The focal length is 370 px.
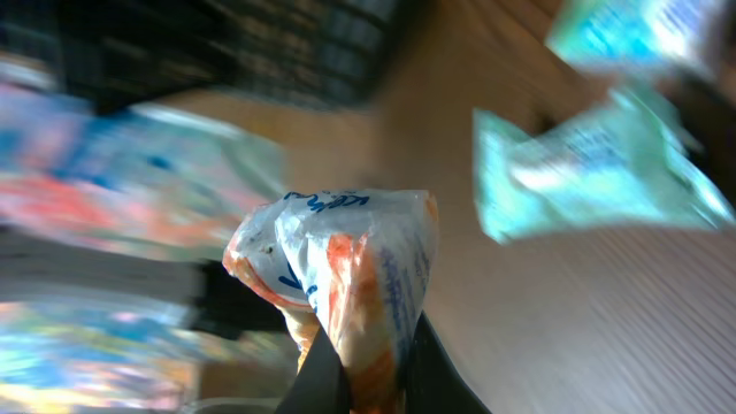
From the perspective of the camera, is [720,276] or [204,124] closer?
[720,276]

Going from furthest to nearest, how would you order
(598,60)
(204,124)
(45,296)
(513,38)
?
1. (204,124)
2. (45,296)
3. (513,38)
4. (598,60)

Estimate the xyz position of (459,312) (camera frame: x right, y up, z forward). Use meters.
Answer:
(0.071, -0.081, 0.280)

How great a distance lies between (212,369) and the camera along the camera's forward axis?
1.508m

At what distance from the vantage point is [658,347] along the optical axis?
167 mm

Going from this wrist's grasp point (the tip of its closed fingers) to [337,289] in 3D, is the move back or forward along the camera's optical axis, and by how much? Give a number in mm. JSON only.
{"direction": "back", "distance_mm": 21}

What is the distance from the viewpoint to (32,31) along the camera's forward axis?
0.628 ft

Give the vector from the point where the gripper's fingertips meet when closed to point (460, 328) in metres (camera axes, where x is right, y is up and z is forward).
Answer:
(0.072, -0.057, 0.182)

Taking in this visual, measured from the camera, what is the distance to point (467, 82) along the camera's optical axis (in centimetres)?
32.5

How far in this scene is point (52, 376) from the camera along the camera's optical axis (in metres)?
1.361

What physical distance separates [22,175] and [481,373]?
1.121 meters

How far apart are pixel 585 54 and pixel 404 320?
195mm

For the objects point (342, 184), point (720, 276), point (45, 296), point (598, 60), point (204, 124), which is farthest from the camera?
point (204, 124)

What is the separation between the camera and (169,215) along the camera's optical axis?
106.3cm

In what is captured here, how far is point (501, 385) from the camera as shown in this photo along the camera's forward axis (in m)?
0.235

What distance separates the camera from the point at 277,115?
95.2cm

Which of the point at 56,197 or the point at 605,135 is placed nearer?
the point at 605,135

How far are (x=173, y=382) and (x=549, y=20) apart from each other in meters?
1.846

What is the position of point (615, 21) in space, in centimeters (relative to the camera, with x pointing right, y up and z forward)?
(12.3, 9.0, 18.1)

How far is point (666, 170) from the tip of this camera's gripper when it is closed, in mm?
151

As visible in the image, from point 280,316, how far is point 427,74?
358 millimetres

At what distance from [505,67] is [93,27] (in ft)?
0.880

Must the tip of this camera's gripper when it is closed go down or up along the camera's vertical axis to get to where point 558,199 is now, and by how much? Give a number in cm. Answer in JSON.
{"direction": "up", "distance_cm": 3.8}

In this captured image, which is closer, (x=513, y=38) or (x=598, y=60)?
(x=598, y=60)

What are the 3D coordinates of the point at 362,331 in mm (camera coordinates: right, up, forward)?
(0, -23, 68)

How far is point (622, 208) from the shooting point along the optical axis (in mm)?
167

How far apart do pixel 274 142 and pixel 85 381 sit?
1268mm
